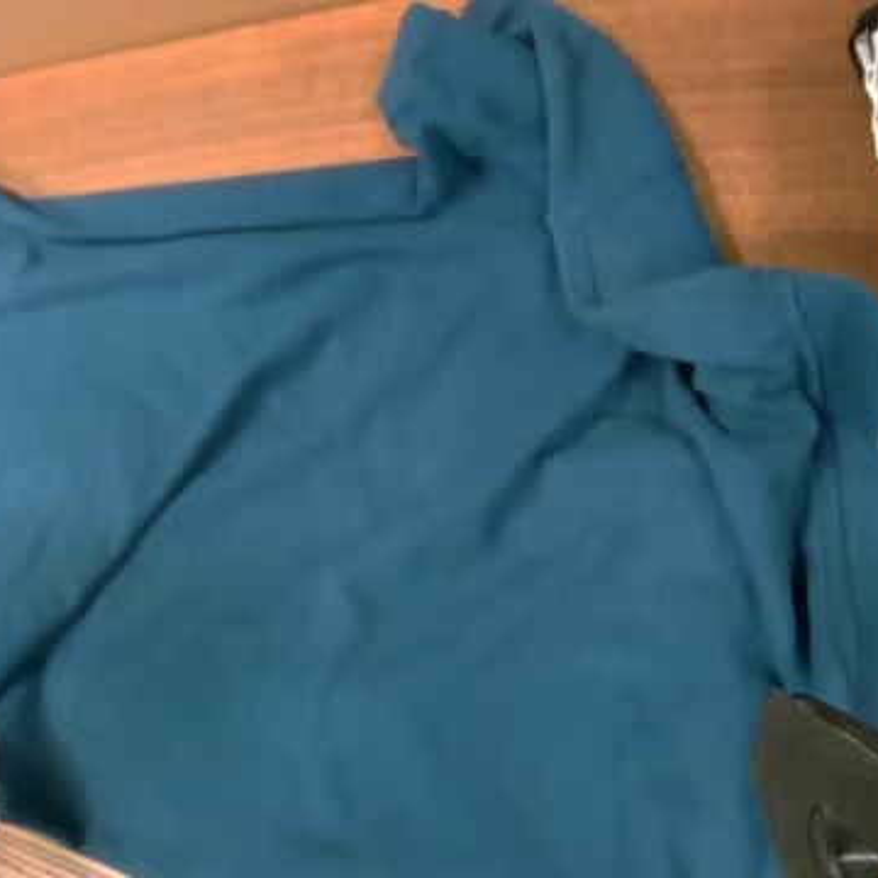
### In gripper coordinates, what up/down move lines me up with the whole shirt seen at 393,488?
14 centimeters down.

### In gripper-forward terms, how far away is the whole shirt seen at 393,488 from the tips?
32 centimeters.

